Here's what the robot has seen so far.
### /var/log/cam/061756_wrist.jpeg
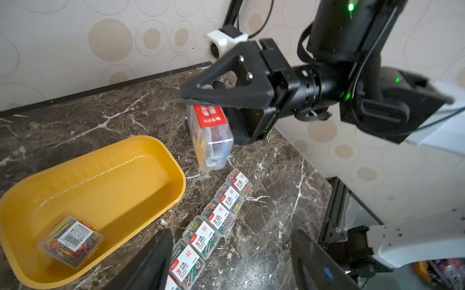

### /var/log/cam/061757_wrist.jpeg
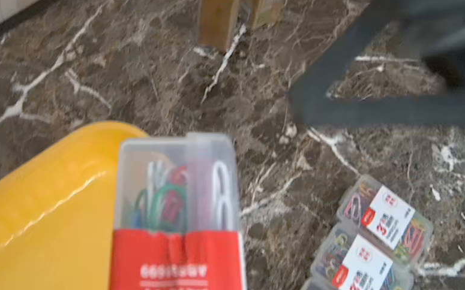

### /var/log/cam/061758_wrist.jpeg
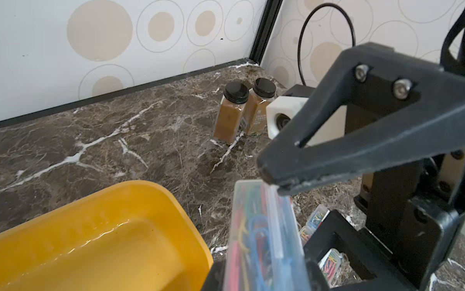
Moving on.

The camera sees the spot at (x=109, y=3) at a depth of 44.3 centimetres.
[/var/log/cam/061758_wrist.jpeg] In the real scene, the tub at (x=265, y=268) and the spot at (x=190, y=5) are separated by 56.8 centimetres, point to point.
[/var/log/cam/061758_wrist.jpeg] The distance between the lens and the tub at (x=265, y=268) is 7.8 centimetres.
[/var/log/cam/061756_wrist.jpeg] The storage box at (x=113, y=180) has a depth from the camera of 34.5 centimetres.
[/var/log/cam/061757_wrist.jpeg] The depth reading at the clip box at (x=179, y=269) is 7.1 centimetres.
